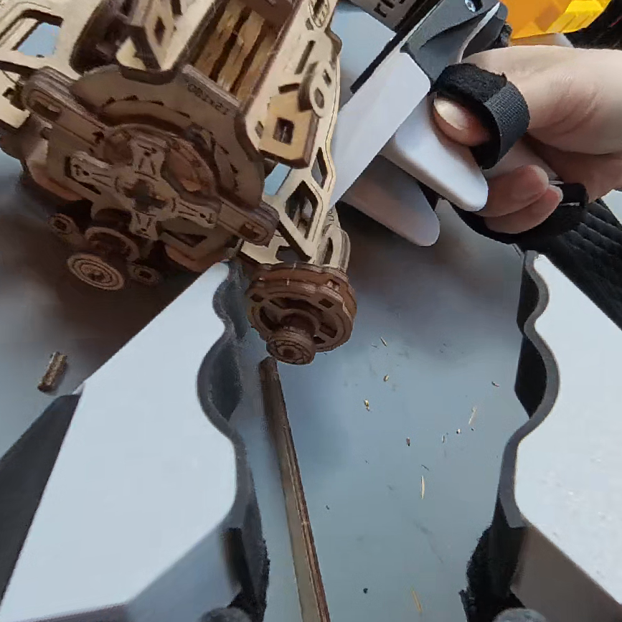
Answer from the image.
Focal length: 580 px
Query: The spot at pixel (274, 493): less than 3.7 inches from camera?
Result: No
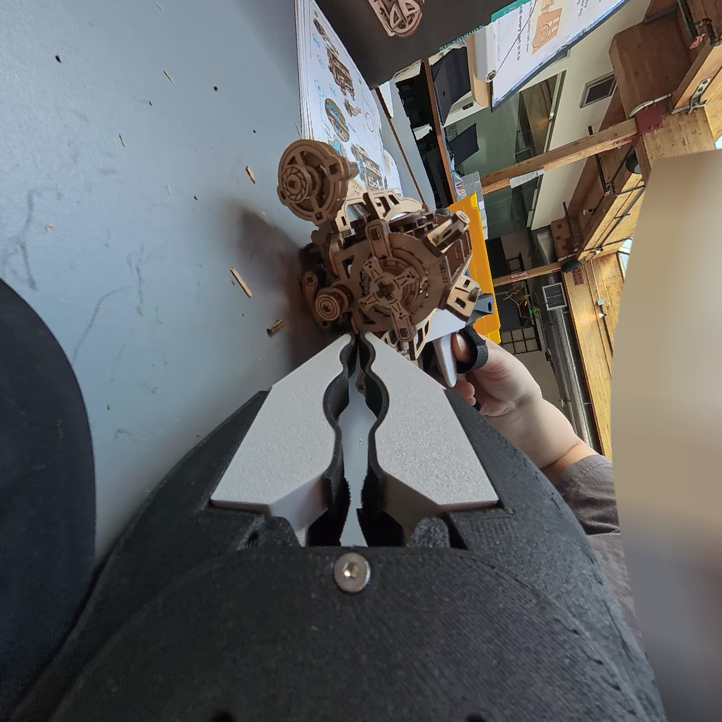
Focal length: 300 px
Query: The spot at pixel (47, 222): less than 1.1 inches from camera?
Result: No
